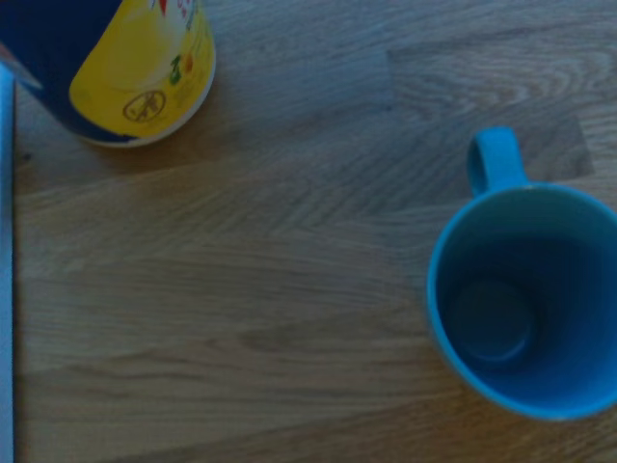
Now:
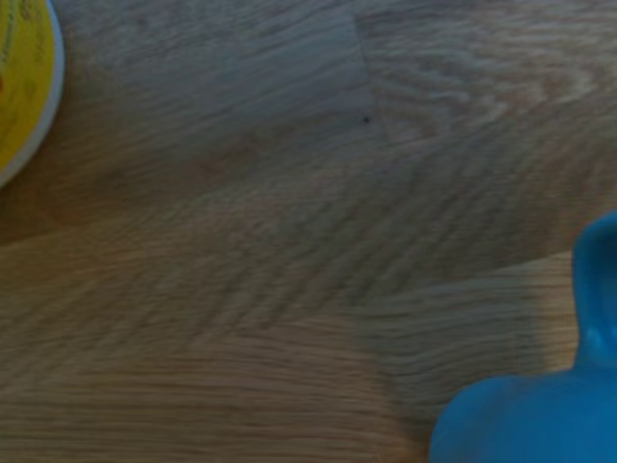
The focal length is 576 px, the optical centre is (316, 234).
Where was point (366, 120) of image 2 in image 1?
[389, 108]
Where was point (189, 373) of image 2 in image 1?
[269, 248]
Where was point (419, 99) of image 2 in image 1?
[422, 99]
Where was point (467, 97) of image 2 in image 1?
[451, 99]
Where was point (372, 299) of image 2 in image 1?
[384, 213]
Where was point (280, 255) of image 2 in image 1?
[329, 183]
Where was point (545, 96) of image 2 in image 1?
[498, 100]
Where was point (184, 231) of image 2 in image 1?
[273, 167]
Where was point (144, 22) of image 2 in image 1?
[261, 48]
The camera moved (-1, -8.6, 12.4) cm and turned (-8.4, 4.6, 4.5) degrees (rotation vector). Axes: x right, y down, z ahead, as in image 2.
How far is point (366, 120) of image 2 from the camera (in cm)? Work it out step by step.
In image 1: (389, 108)
Lens distortion: small
With the camera's turn undone = (389, 108) rotated by (8.4, -4.6, -4.5) degrees = (331, 13)
Disparity in y = 13 - 120 = -107 px
Pixels from centre = 13 - 234 = -221 px
Depth = (focal length × move down - pixels from centre × move ahead) / disparity = (576 × (-8.6) - (-221) × 12.4) / (-107) = (-4953.6 - (-2740.4)) / (-107) = -2213.2 / (-107) = 20.7 cm
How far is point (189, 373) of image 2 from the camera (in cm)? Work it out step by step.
In image 1: (269, 248)
Lens distortion: small
With the camera's turn undone = (269, 248) rotated by (8.4, -4.6, -4.5) degrees = (219, 169)
Disparity in y = 169 - 373 = -204 px
Pixels from centre = 169 - 234 = -65 px
Depth = (focal length × move down - pixels from centre × move ahead) / disparity = (576 × (-8.6) - (-65) × 12.4) / (-204) = (-4953.6 - (-806)) / (-204) = -4147.6 / (-204) = 20.3 cm
